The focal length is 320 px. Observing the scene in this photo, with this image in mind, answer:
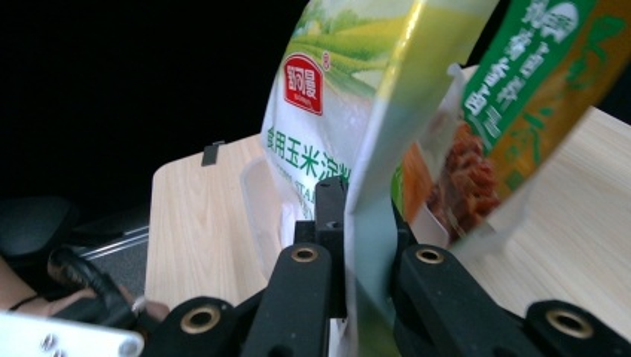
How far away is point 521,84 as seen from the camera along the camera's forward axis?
0.794 feet

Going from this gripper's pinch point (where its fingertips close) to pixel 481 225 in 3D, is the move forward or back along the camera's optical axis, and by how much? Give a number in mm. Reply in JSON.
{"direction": "forward", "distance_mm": 135}

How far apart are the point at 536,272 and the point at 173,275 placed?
1.175 ft

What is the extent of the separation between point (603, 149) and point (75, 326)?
514mm

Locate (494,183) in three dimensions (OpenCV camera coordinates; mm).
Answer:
(134, 4, 240)

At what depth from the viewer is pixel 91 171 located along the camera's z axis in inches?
38.19

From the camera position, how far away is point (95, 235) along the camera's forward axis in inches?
47.76

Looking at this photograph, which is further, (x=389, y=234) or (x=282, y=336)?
(x=389, y=234)

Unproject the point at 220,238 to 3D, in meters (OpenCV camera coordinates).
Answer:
(-0.109, 0.070, 0.374)

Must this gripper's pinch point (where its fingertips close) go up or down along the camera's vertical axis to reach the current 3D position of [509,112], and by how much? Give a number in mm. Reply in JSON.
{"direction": "up", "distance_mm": 57}

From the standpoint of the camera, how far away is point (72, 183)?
3.207 feet

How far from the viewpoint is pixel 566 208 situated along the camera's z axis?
33.1 centimetres

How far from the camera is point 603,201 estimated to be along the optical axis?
0.331 metres

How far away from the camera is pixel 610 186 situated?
13.45 inches

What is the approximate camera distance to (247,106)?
96.0 cm

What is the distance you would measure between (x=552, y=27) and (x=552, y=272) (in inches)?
8.12

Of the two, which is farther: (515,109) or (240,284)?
(240,284)

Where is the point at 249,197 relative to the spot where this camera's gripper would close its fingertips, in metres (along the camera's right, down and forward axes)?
(-0.069, 0.011, 0.184)

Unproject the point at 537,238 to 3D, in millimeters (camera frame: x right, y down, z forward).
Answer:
(217, 59, 313)

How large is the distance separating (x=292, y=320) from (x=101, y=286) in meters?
0.179

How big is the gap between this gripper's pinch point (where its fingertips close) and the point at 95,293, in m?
0.160

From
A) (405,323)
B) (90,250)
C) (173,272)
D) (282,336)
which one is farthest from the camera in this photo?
(90,250)

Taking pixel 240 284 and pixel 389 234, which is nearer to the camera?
pixel 389 234

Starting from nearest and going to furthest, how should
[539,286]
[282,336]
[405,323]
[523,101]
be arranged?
1. [282,336]
2. [405,323]
3. [523,101]
4. [539,286]

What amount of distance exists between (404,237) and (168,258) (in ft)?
1.151

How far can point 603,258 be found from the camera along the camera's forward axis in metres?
0.290

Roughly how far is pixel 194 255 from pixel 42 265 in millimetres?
169
